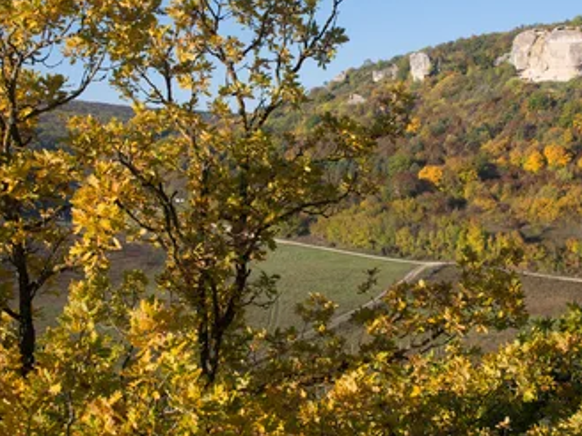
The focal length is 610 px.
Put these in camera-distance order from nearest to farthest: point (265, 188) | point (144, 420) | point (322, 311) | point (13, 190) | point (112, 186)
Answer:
1. point (144, 420)
2. point (112, 186)
3. point (13, 190)
4. point (265, 188)
5. point (322, 311)

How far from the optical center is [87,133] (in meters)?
5.34

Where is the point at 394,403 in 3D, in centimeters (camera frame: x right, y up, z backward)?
(73, -130, -432)

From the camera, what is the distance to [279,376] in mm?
6340

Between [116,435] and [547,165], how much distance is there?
78005mm

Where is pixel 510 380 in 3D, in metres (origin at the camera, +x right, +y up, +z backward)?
(2.92, -2.15, -8.06)

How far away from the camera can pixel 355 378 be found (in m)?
4.28

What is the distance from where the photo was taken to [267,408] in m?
4.27

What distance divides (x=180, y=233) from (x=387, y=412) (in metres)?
2.60

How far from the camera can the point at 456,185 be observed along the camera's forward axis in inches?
2925

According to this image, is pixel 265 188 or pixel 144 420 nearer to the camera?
pixel 144 420

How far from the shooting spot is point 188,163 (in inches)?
249

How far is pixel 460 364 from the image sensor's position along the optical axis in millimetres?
6630

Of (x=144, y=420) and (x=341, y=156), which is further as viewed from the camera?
(x=341, y=156)

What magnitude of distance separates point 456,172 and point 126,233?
241 feet

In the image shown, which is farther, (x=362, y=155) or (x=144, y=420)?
(x=362, y=155)

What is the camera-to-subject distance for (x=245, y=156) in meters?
5.76

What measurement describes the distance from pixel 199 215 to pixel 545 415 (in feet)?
26.0

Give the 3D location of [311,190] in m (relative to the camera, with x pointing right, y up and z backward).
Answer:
(0.21, 0.28, -6.19)

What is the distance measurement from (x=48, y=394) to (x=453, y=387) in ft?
14.8

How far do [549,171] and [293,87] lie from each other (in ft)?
241

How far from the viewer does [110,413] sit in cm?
319

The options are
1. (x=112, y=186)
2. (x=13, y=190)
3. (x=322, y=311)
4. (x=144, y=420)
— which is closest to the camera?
(x=144, y=420)
